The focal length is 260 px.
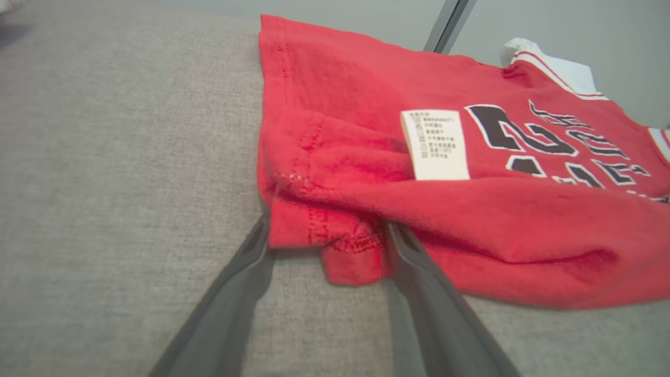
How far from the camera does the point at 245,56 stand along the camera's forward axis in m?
0.171

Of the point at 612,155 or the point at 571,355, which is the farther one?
the point at 612,155

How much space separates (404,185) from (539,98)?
22.9cm

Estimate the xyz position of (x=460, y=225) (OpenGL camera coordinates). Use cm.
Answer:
(4.5, -0.9, -9.3)

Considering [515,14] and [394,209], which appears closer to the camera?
[394,209]

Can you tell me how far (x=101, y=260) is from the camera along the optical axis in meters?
0.078

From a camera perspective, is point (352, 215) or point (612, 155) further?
point (612, 155)

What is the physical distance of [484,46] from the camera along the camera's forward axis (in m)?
0.584

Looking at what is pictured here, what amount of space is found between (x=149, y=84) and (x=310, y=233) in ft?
0.403

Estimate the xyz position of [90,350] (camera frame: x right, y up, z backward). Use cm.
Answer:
(-6.7, -4.1, -6.6)

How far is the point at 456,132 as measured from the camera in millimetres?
104

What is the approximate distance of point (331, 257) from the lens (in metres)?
0.091

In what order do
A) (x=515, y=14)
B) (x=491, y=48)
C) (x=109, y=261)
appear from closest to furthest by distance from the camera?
(x=109, y=261) < (x=515, y=14) < (x=491, y=48)

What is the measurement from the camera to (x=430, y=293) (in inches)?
2.71

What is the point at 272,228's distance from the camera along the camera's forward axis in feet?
0.281

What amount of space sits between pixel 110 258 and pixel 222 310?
46 millimetres

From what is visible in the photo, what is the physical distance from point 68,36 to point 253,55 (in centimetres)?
11.0

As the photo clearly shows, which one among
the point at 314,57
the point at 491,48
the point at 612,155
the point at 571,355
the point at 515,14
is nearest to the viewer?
the point at 571,355

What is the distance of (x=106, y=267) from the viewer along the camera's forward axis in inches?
3.04

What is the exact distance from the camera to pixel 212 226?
0.305 ft

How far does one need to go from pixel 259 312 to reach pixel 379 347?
4.1cm

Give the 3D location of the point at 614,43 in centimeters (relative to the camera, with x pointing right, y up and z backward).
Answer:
(69.5, 39.5, -58.7)
